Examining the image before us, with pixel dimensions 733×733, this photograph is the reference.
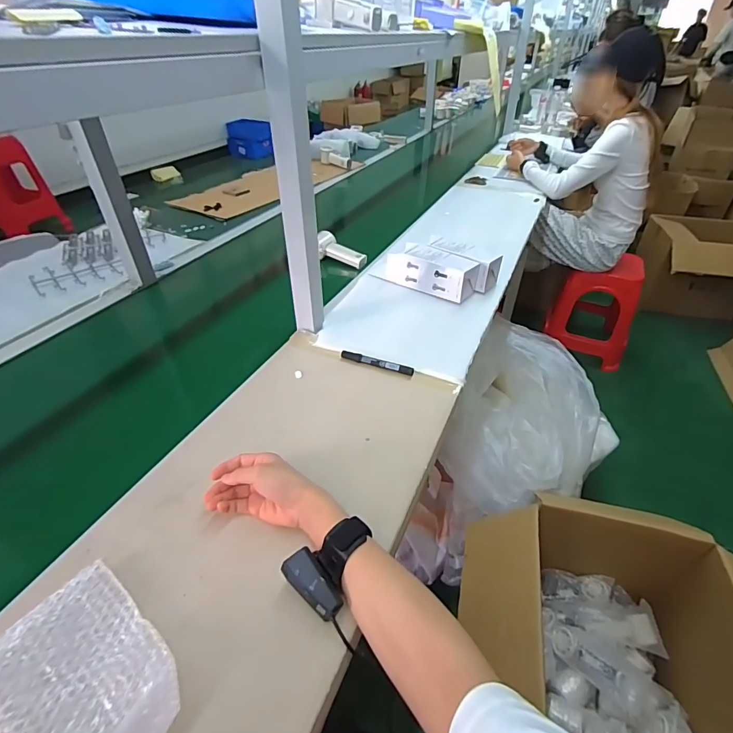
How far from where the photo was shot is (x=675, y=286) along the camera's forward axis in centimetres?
200.4

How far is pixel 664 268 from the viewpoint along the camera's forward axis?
1988mm

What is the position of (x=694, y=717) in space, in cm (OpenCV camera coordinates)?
(64.5, 68.7, 78.5)

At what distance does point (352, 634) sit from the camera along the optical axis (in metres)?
0.423

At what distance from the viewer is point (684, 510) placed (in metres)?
1.257

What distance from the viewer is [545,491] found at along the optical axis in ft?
3.424

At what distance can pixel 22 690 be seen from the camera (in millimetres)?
395

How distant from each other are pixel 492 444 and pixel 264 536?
0.658 meters

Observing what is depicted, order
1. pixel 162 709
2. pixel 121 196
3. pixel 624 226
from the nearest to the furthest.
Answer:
pixel 162 709
pixel 121 196
pixel 624 226

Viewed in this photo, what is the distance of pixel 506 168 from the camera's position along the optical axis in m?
1.625

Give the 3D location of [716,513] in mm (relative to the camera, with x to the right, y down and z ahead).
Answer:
(1086, 455, 1227)

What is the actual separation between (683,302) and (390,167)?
63.73 inches

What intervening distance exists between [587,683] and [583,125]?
2648 mm

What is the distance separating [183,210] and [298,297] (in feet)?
2.383

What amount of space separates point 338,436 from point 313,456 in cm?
5.3

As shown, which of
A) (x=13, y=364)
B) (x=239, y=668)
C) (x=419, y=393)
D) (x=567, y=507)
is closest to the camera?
(x=239, y=668)

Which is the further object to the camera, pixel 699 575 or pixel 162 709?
pixel 699 575

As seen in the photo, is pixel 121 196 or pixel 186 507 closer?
pixel 186 507

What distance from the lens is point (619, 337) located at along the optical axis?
5.665 feet

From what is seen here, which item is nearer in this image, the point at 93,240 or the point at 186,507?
the point at 186,507

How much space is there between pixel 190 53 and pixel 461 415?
851 mm

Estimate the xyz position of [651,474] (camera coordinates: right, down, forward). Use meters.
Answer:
(0.966, 0.363, 1.349)

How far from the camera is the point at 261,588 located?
1.500 ft
